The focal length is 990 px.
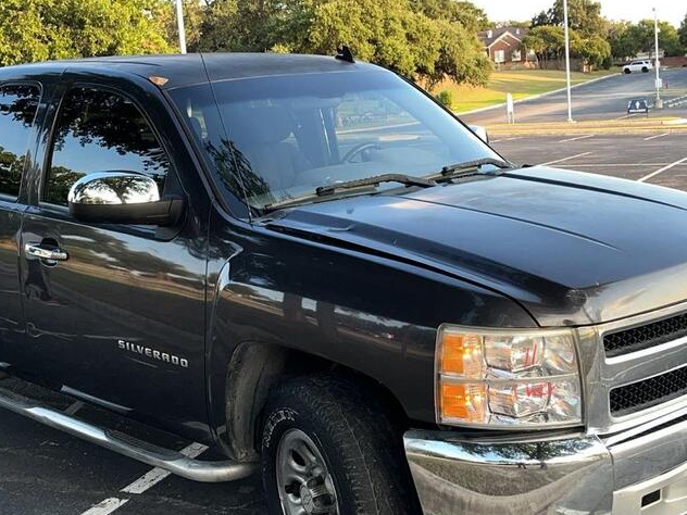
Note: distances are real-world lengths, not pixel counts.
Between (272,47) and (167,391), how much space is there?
52.7m

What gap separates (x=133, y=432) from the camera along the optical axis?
4.62m

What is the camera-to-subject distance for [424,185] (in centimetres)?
404

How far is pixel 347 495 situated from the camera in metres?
3.11

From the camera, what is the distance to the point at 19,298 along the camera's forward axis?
452 centimetres

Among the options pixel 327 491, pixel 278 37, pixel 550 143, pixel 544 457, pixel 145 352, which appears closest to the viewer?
pixel 544 457

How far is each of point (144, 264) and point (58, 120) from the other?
105 cm

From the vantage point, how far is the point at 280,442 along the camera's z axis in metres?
3.46

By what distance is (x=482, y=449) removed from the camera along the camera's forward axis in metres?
2.86

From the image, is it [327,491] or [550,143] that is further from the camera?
[550,143]

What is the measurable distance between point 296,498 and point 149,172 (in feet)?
4.66

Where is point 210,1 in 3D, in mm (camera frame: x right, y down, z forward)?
(-10271, -19750, 77006)

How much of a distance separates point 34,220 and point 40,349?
585 millimetres

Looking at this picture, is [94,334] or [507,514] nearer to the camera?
[507,514]

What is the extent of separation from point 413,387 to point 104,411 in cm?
222

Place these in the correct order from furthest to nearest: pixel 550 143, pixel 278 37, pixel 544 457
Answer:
pixel 278 37
pixel 550 143
pixel 544 457

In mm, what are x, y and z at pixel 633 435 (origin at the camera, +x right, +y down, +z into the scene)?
(848, 520, 2902)

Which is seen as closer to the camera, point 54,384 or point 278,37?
point 54,384

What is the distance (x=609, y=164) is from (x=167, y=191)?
1776 centimetres

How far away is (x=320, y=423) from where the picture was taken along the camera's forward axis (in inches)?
125

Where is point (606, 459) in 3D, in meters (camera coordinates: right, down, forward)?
(0.74, 0.57, 2.80)

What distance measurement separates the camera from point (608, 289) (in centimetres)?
287

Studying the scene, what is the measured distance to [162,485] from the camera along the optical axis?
467cm
